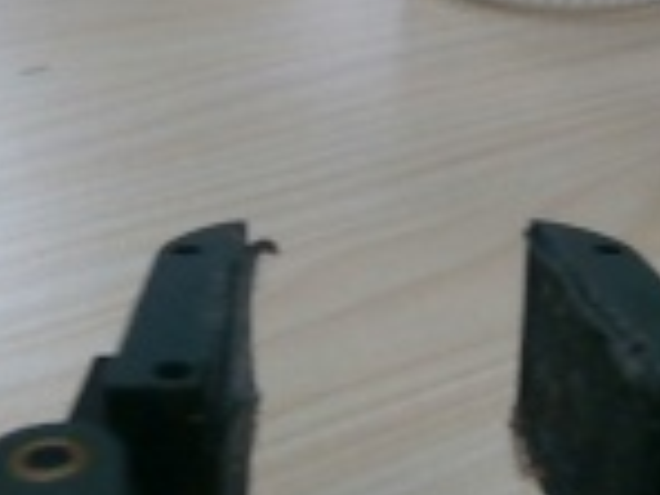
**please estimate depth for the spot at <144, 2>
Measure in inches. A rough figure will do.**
about 13 in

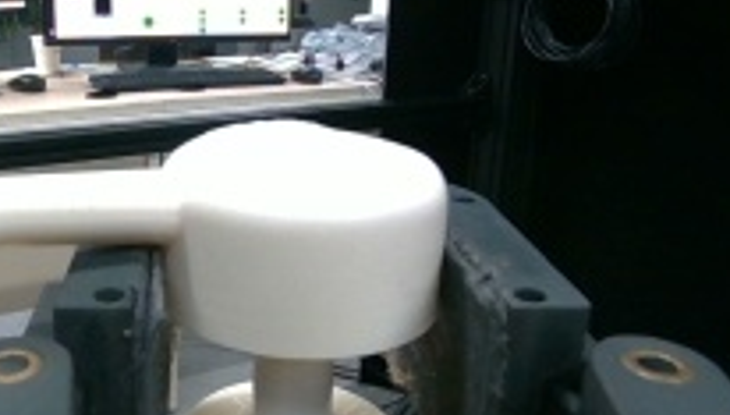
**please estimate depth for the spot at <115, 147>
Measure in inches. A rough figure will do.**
about 39 in

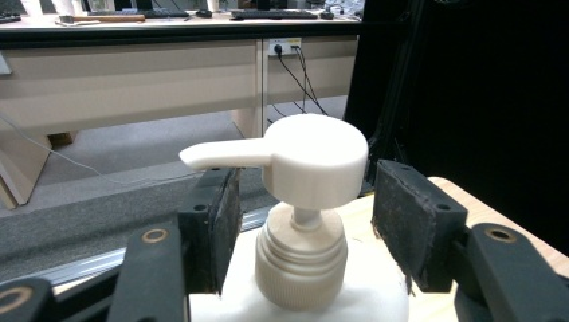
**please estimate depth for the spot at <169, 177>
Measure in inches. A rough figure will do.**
about 61 in

